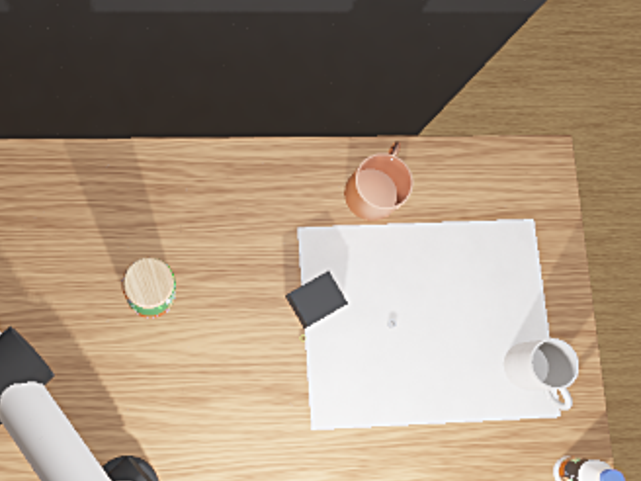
(1) need distance the box at pixel (315,300) to the mug at pixel (380,186)
Solution: 0.23 m
(2) I'm checking: the jar at pixel (149,286) further than 2 m from the camera?
Solution: no
(3) Find the distance between the jar at pixel (149,286) and the spot at pixel (296,157).
Solution: 0.36 m
(4) Find the distance between the spot at pixel (112,300) and the camera.
Solution: 1.24 m
(5) Can you estimate how far the spot at pixel (112,300) is from the spot at pixel (10,460)?
Solution: 0.28 m
(6) the depth at the spot at pixel (10,460)?
Solution: 1.17 m
(7) What's the camera's distance to the mug at pixel (380,186)?
Solution: 1.35 m
(8) what depth is the box at pixel (315,300) at
Solution: 1.26 m
